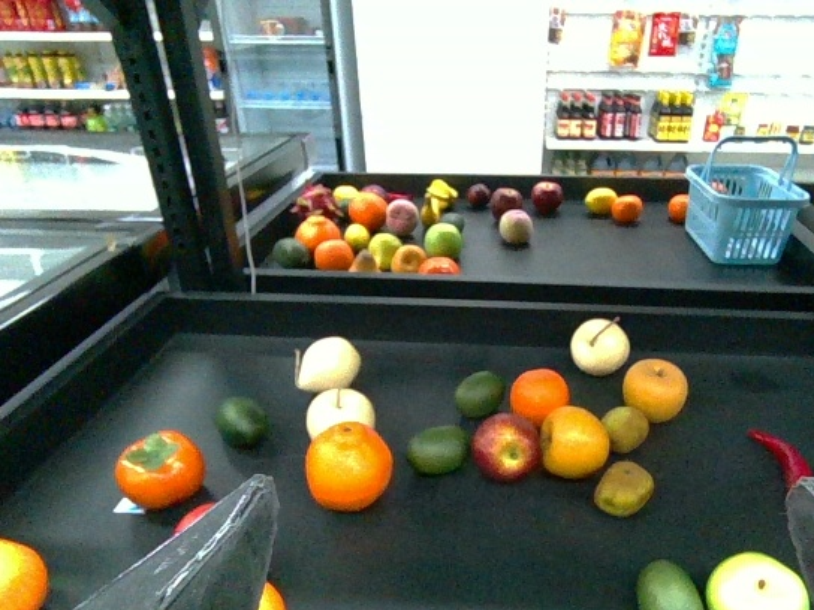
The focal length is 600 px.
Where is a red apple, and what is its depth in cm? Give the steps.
Pixel: (508, 446)
Opposite edges: (506, 413), (506, 482)
Size in pixels = 482 - 413 = 69 px
Actual size ≈ 7.9 cm
Depth = focal length * actual size / size in pixels = 600 * 7.9 / 69 = 68.7 cm
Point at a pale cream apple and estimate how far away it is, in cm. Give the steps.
Pixel: (340, 411)
Opposite edges: (305, 418), (371, 404)
Size in pixels = sqrt((371 - 305)^2 + (418 - 404)^2) = 67 px
Actual size ≈ 8.2 cm
Depth = focal length * actual size / size in pixels = 600 * 8.2 / 67 = 73.4 cm
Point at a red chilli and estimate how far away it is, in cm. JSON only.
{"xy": [786, 456], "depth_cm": 71.7}
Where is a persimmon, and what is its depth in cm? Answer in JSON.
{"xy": [159, 468], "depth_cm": 62.7}
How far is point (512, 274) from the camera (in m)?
1.326
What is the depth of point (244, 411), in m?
0.745
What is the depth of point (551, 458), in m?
0.690
